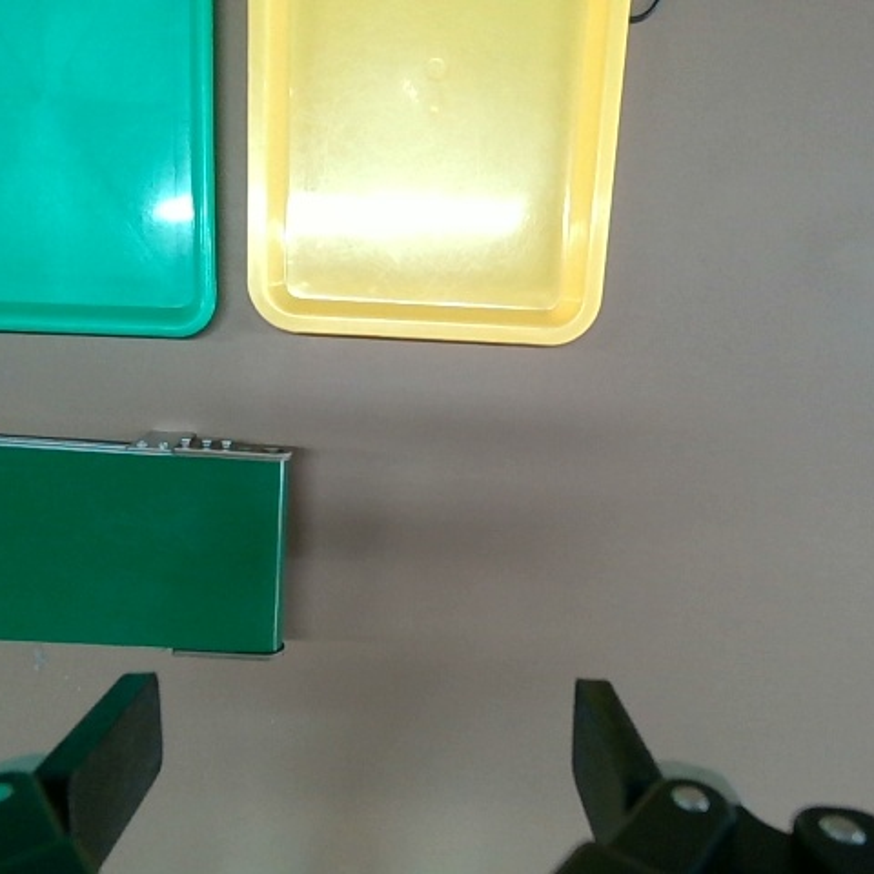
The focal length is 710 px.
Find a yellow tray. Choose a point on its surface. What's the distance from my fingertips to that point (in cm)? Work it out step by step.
Where the fingertips would meet: at (373, 696), depth: about 16.4 cm
Yellow tray: at (434, 137), depth: about 52.7 cm
Forward = object depth - fingertip depth = 52.7 - 16.4 = 36.3 cm
Right of the fingertips: about 2.2 cm
Down from the fingertips: about -28.7 cm
Distance = sqrt(forward^2 + right^2 + down^2) = sqrt(36.3^2 + 2.2^2 + (-28.7)^2) = 46.3 cm
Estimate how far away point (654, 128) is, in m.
0.53
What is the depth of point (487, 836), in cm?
63.9
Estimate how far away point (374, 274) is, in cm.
54.6
